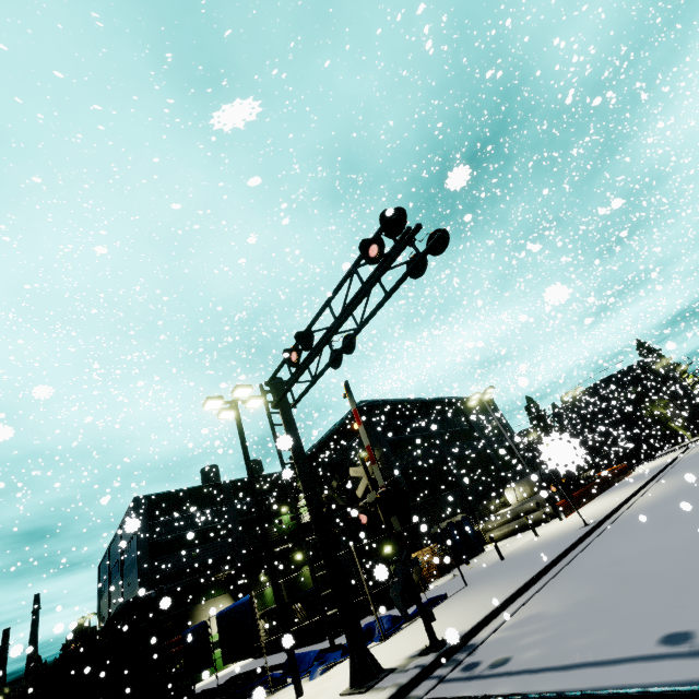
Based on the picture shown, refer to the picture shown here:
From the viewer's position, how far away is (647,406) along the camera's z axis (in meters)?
51.0

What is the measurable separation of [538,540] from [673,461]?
20.8 m

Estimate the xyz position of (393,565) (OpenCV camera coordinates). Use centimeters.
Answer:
(312, 1524, 2469)

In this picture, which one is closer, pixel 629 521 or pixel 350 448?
pixel 629 521

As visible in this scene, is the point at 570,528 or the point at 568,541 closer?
the point at 568,541

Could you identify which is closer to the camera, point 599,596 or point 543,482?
point 599,596

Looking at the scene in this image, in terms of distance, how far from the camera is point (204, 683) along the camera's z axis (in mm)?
25188

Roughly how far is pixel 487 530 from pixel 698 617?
2913 cm

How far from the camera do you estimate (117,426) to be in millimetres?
14180

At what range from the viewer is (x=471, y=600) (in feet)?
40.2

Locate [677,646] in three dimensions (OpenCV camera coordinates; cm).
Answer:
(470, 425, 500)

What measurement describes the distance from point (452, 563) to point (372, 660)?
1957 cm

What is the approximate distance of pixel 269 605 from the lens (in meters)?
28.5

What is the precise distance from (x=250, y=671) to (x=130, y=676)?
67.7 ft

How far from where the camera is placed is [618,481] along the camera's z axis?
32281mm

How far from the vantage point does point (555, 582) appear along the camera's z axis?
10.9 m

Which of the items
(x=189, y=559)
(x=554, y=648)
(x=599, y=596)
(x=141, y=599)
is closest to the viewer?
(x=554, y=648)

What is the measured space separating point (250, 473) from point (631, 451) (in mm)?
59781

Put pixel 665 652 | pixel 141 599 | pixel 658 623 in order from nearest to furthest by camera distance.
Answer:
pixel 665 652
pixel 658 623
pixel 141 599

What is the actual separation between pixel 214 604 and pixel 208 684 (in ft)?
23.7

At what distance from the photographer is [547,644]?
6902mm

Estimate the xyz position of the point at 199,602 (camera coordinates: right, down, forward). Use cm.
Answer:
(-1294, 2179, 3012)

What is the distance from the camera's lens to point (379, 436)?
3166 cm
